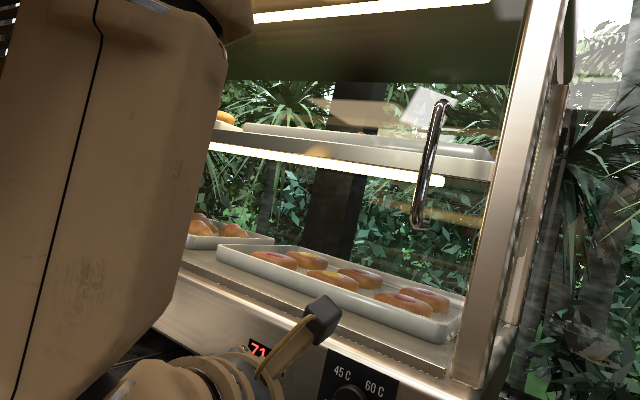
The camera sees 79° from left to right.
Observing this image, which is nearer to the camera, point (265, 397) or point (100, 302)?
point (100, 302)

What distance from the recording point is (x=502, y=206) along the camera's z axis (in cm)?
37.5

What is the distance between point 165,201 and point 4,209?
1.60 inches

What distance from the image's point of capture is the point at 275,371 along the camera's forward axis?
231mm

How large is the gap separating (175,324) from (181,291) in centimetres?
4.8

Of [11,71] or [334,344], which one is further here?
[334,344]

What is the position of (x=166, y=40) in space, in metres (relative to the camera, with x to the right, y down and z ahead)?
(-0.041, -0.043, 0.104)

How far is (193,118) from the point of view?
11.7 cm

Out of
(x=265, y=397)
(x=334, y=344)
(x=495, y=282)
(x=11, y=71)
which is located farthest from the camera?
(x=334, y=344)

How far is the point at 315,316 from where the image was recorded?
22.6cm

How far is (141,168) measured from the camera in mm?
105

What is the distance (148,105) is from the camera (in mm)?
105

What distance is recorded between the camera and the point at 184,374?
179 mm

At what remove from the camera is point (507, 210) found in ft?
1.222

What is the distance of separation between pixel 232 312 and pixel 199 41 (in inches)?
17.45

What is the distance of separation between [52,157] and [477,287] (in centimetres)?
36.9

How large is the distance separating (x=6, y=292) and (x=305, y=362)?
0.374 meters

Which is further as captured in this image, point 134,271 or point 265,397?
point 265,397

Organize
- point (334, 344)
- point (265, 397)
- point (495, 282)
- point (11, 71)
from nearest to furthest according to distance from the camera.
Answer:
point (11, 71) → point (265, 397) → point (495, 282) → point (334, 344)

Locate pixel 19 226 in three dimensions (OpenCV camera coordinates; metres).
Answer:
(-0.080, 0.007, 0.103)

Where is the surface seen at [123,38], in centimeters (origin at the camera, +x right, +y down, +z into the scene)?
(-5.2, -4.3, 10.3)

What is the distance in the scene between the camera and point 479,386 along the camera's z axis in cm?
36.9

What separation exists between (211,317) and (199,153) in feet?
1.431
